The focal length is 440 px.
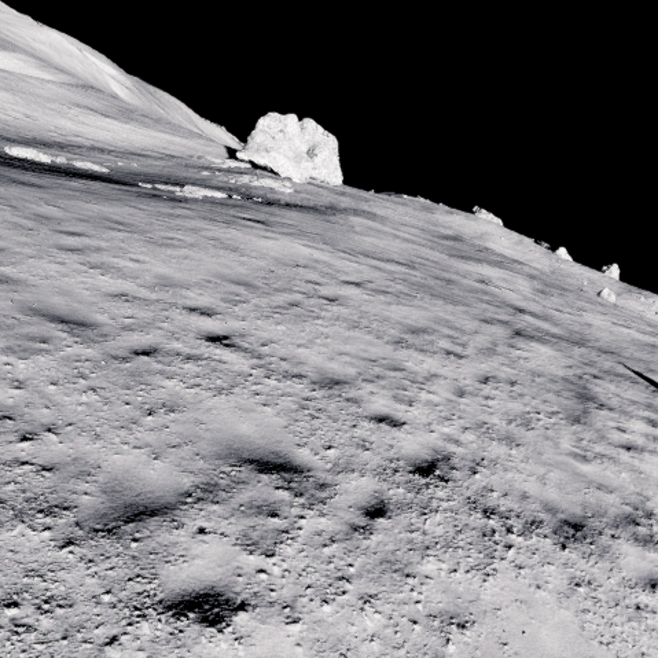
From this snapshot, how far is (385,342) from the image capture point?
32.5 ft

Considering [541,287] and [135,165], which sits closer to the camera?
[541,287]

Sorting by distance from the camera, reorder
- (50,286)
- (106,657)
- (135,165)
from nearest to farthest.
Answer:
(106,657), (50,286), (135,165)

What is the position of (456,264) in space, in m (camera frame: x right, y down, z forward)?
(6.45, -3.19, 22.88)

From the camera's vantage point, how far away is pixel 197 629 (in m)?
3.32

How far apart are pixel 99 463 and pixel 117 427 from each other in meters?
0.61

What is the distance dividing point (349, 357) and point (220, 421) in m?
3.49

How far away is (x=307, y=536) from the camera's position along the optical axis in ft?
14.8

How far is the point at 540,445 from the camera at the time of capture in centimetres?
800

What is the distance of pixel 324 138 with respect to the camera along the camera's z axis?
5467cm

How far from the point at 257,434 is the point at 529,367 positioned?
8.62 meters

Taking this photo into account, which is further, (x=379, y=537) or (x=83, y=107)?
(x=83, y=107)

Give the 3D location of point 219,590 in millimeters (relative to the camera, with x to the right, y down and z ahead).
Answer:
(-971, 2303, 3673)

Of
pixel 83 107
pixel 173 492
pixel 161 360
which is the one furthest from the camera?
pixel 83 107

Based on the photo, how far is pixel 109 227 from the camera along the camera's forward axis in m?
11.2

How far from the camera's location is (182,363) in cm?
669

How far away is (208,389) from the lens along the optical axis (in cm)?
630

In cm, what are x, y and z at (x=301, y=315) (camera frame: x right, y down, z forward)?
(-62, -27, 978)

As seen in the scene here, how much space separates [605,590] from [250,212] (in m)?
16.8

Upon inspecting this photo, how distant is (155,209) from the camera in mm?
14225

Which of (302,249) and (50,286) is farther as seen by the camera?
(302,249)

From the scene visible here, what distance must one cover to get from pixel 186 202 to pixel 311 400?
12.5 metres

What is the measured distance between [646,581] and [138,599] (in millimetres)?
6275
